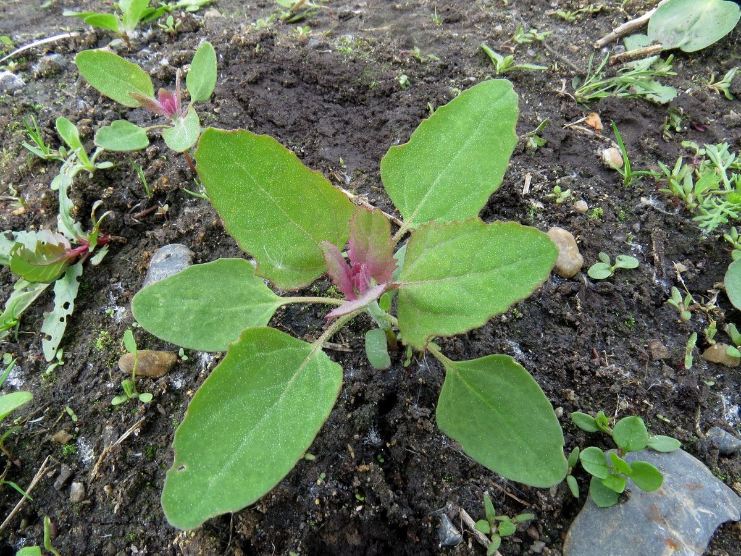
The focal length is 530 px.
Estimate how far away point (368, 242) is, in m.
0.109
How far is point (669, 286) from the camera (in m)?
0.150
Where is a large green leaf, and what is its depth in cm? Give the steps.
Position in the image: (248, 425)
Edge pixels: (171, 523), (310, 345)
Apparent span = sqrt((310 - 171)^2 + (523 - 345)^2) = 226 px
Real span ≈ 3.9 cm
Depth = focal length * real span / apparent span = 530 * 3.9 / 226 = 9.1 cm
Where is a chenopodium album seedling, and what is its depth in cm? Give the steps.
Position in the image: (373, 273)
Edge pixels: (165, 480), (514, 147)
Apparent span = sqrt((514 - 165)^2 + (480 - 147)^2) = 482 px
Real span ≈ 9.6 cm
Depth = focal length * real span / apparent span = 530 * 9.6 / 482 = 10.6 cm
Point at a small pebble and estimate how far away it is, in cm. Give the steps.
Position in the image: (149, 362)
Edge pixels: (118, 364), (176, 362)
Apparent span = sqrt((176 - 118)^2 + (364 - 362)^2) = 58 px
Real span ≈ 1.5 cm
Depth = focal length * real span / apparent span = 530 * 1.5 / 58 = 13.7 cm
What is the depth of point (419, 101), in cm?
19.1
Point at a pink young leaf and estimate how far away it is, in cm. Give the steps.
Position in the image: (372, 244)
Edge pixels: (362, 208), (381, 283)
Apparent span = sqrt((381 - 362)^2 + (283 - 208)^2) = 77 px
Real span ≈ 1.6 cm
Depth = focal length * real span / apparent span = 530 * 1.6 / 77 = 11.0 cm
